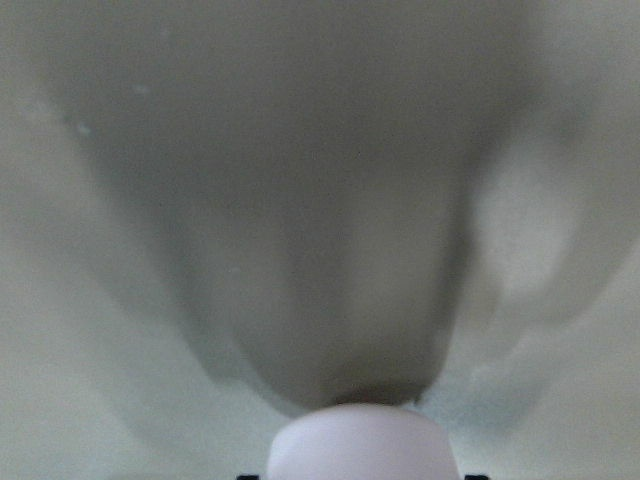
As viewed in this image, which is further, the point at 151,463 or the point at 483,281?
the point at 151,463

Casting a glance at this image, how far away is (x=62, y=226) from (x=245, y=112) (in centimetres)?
4.8

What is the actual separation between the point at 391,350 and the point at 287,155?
71 millimetres

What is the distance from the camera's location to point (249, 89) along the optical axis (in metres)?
0.072

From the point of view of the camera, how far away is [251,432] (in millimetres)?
172

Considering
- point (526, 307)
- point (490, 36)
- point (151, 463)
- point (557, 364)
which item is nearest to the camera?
point (490, 36)

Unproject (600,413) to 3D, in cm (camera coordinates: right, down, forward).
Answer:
(9.7, 6.1, 16.0)

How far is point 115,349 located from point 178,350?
0.69 inches

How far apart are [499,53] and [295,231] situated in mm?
49

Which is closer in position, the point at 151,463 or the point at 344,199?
the point at 344,199

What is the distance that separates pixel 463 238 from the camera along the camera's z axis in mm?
97

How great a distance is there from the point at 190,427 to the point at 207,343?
6.0 centimetres

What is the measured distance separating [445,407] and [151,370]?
9.6 cm

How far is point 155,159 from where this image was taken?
8.2 centimetres

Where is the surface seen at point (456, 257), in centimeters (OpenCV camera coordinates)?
(3.0, 0.4, 10.1)

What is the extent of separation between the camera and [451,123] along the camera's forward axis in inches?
3.02

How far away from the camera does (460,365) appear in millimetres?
136

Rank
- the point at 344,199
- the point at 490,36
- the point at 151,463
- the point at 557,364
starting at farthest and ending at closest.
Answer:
the point at 151,463 > the point at 557,364 > the point at 344,199 > the point at 490,36

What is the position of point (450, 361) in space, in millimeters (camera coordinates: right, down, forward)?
(37, 36, 134)

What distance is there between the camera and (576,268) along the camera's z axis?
0.104m

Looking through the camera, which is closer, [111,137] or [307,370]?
[111,137]

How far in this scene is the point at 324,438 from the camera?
5.26 inches

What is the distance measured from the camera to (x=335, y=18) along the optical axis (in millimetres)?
65
